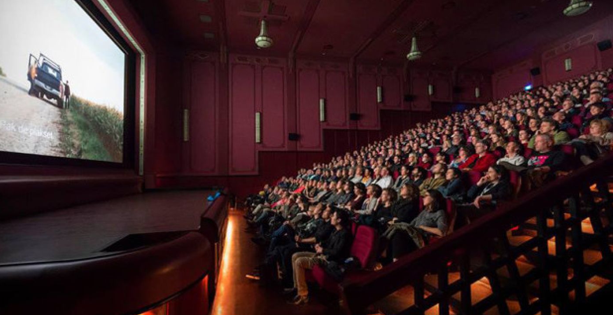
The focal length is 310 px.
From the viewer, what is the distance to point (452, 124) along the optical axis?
7012 millimetres

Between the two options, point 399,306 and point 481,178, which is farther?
point 481,178

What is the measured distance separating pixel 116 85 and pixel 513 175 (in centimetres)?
464

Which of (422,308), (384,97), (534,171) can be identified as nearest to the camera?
(422,308)

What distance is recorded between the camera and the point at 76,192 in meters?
2.79

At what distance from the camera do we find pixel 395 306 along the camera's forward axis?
1.86 metres

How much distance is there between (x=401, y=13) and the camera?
6016 mm

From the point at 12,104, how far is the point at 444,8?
21.5 ft

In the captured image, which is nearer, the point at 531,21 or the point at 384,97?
the point at 531,21

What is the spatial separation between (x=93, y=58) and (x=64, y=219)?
6.95ft

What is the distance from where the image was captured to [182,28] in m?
6.30

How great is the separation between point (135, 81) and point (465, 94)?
8.89m

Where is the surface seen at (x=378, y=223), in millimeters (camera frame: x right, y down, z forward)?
(600, 543, 2564)

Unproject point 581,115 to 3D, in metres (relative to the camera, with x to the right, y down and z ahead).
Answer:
(3.36, -0.51, 3.79)

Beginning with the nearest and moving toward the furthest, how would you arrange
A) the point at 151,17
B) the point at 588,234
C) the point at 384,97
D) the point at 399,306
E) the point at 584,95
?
1. the point at 588,234
2. the point at 399,306
3. the point at 584,95
4. the point at 151,17
5. the point at 384,97

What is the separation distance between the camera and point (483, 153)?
3489mm

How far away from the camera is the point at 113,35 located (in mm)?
4032

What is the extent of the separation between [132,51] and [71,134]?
97.3 inches

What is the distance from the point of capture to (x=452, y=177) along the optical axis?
301 centimetres

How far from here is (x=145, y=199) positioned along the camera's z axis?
351 centimetres

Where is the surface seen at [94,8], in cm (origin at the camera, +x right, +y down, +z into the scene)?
(-238, -168, 340)

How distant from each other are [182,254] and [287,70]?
7340 mm

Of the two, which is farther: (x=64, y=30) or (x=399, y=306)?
(x=64, y=30)
